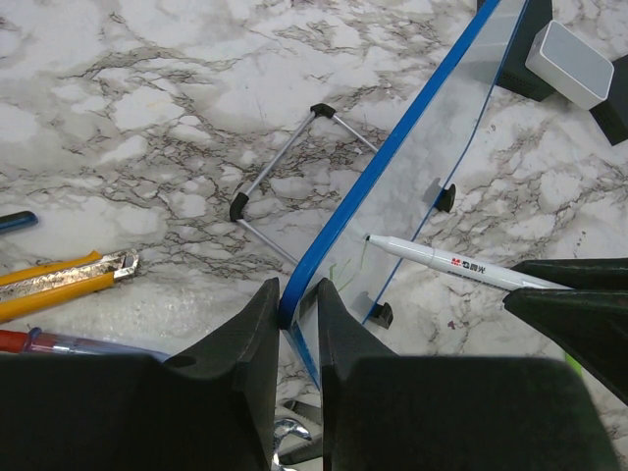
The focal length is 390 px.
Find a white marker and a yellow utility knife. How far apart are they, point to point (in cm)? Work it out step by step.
White marker: at (447, 262), depth ≈ 17.1 cm
Yellow utility knife: at (35, 288), depth ≈ 26.9 cm
Offset in the image plane ≈ 25.8 cm
Depth offset = 26.9 - 17.1 = 9.8 cm
Distance = √(offset in the image plane² + depth offset²) = √(25.8² + 9.8²) = 27.6 cm
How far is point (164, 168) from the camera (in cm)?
32.8
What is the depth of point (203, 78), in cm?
36.0
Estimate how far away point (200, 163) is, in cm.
33.9
